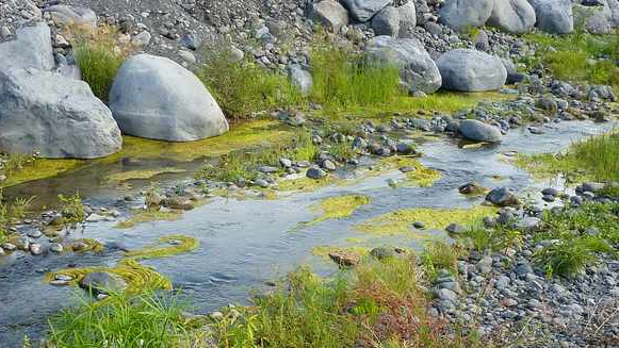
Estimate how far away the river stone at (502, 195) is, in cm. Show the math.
Edges: (484, 198), (517, 196)
Actual span ≈ 28.6 cm
Span in pixels = √((517 − 484)² + (198 − 196)²) = 33 px
Focal length ≈ 900 px
Distance from the camera = focal length × actual span / span in pixels = 900 × 28.6 / 33 = 780.0 cm
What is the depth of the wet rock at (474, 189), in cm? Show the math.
Edges: (457, 189), (487, 189)
Actual span ≈ 28.4 cm
Span in pixels = 487 − 457 = 30 px
Distance from the camera = focal length × actual span / span in pixels = 900 × 28.4 / 30 = 852.0 cm
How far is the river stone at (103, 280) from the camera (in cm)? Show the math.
Edges: (79, 281), (127, 285)
Actual span ≈ 31.2 cm
Span in pixels = √((127 − 79)² + (285 − 281)²) = 48 px
Distance from the camera = focal length × actual span / span in pixels = 900 × 31.2 / 48 = 585.0 cm
